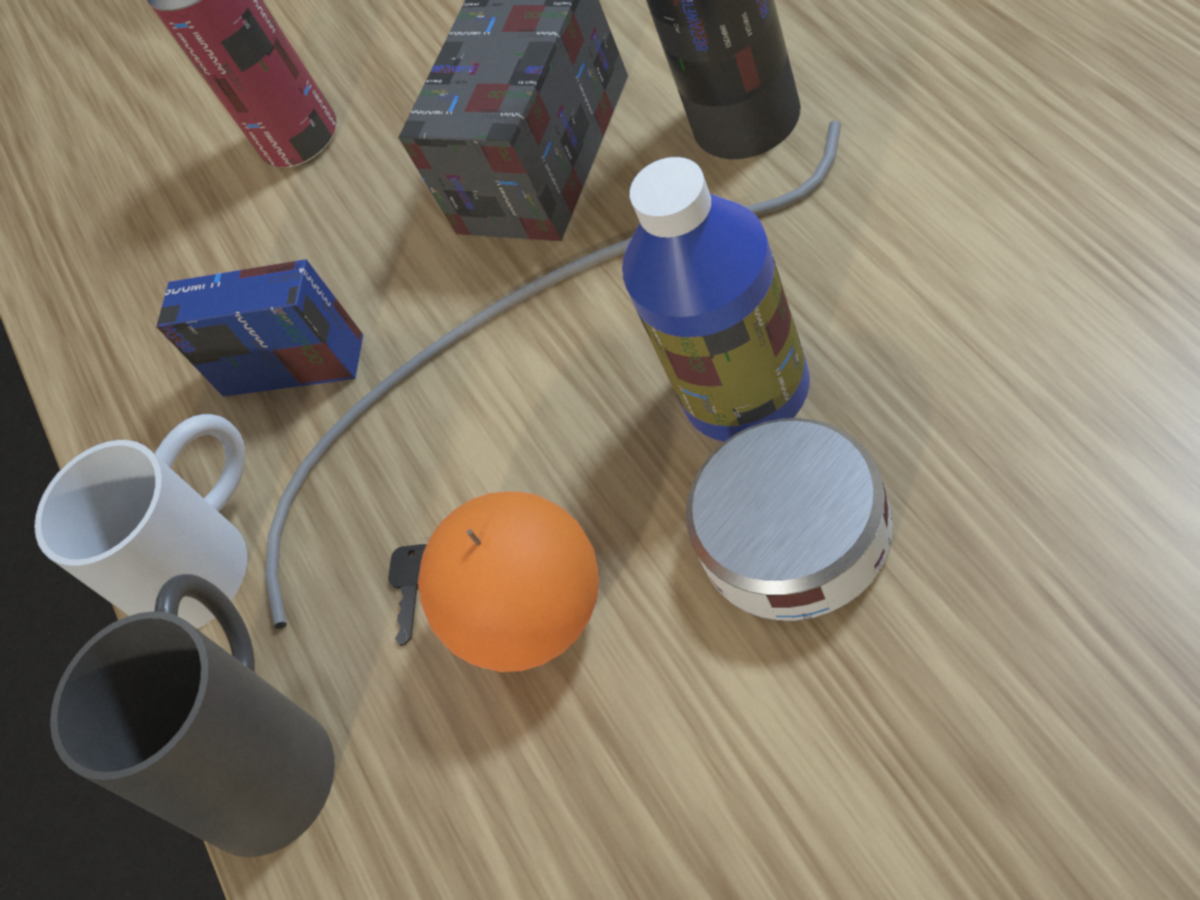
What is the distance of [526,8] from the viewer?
28.81 inches

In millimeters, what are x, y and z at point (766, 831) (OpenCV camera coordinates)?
(66, 151, 550)

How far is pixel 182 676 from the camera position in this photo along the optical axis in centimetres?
60.4

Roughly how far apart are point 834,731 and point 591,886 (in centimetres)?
11.6

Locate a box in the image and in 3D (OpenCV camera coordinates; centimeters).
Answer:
(261, 328), at (-17.2, -6.2, 70.6)

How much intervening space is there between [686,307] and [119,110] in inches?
21.27

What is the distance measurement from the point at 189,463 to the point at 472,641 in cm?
25.1

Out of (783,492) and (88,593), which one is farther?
(88,593)

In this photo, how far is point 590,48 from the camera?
750 millimetres

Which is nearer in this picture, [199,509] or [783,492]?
[783,492]

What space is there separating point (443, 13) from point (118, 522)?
0.390 meters

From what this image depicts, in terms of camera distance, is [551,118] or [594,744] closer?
[594,744]

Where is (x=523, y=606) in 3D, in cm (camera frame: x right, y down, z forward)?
(-3.1, 6.4, 56.7)

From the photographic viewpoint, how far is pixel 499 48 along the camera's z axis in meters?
0.722

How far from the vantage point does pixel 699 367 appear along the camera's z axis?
59.8 centimetres

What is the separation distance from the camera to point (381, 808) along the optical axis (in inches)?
23.88

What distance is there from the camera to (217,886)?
1391mm

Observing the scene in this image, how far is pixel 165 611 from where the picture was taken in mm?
578
